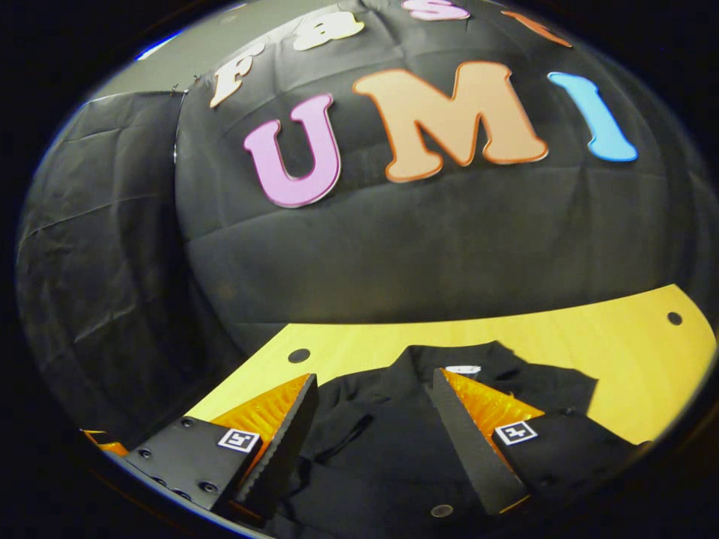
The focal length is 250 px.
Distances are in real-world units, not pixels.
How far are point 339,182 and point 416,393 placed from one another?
0.483 metres

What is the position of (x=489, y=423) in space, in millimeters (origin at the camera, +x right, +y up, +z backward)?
(55, -72, -73)

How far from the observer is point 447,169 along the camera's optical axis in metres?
0.426

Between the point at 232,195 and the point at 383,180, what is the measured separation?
418 mm

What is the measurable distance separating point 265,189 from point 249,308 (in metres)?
0.419

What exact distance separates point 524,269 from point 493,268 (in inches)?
2.72

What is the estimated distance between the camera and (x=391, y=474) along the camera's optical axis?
164mm

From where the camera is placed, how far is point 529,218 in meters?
0.395

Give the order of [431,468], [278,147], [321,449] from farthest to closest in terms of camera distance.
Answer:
[278,147], [321,449], [431,468]

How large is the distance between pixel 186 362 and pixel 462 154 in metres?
1.082

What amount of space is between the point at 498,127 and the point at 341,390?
60.0 centimetres

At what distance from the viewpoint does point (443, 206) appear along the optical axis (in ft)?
1.501

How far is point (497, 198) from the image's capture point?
41.0cm

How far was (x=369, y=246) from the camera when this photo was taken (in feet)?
1.787

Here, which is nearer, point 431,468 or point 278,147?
point 431,468

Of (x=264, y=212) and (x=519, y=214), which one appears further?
(x=264, y=212)

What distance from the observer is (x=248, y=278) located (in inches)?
26.87

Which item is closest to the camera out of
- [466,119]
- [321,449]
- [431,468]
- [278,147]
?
[431,468]

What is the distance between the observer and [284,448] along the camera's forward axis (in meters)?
0.071

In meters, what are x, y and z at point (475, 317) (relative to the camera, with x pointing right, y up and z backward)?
(0.263, -0.116, -0.504)

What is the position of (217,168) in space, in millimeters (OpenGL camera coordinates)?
(-407, 341, -574)

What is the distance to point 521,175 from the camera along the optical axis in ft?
1.227

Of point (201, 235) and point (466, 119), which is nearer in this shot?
point (466, 119)
